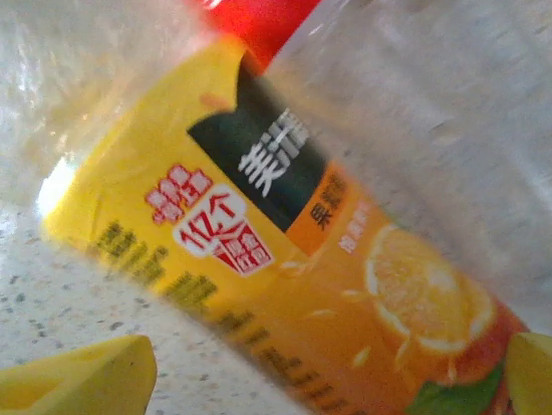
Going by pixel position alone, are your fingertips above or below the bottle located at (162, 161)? below
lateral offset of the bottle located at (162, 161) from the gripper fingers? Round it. left 3 cm
